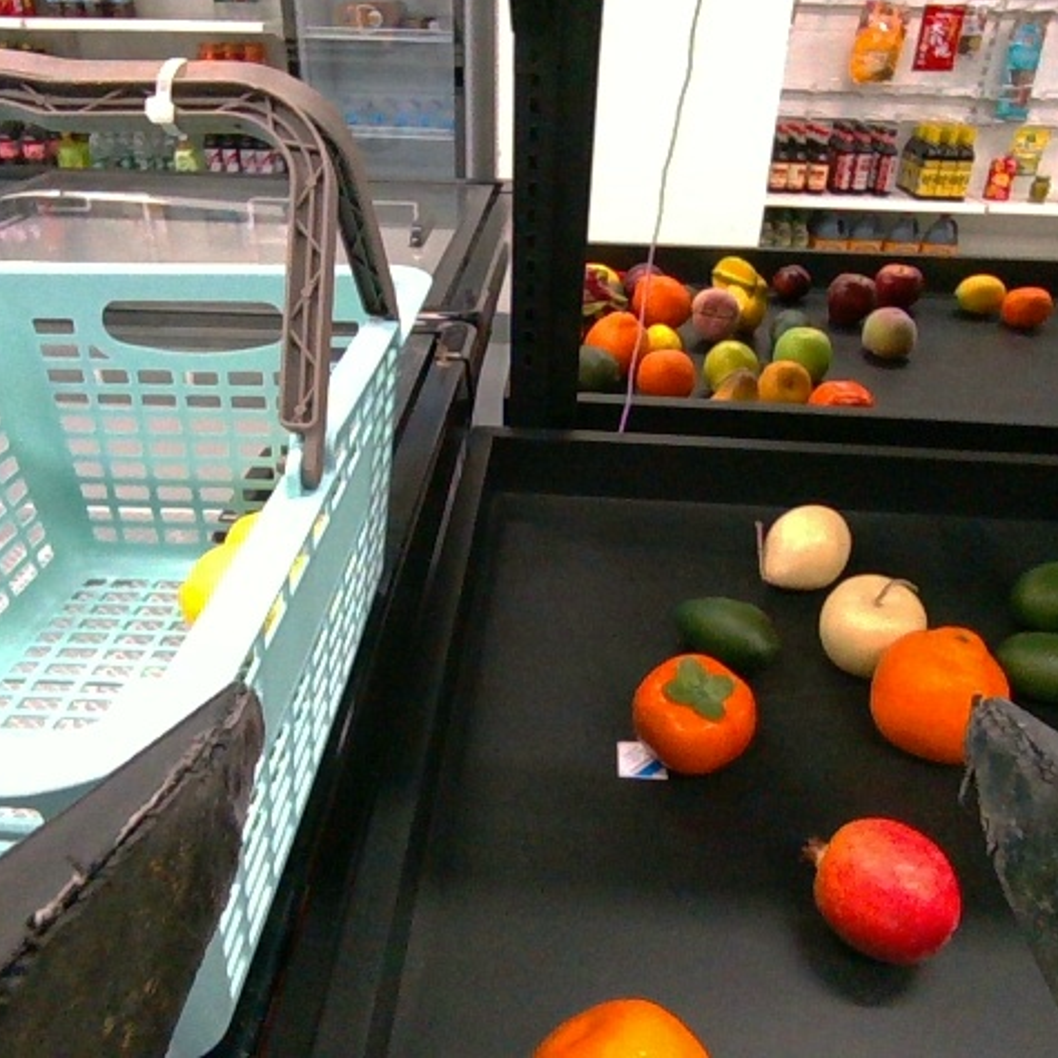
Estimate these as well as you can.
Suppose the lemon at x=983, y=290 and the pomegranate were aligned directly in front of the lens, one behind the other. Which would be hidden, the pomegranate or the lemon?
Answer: the lemon
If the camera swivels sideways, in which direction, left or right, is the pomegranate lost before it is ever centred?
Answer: left
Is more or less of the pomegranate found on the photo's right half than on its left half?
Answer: more
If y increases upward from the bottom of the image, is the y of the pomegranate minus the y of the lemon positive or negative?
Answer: negative
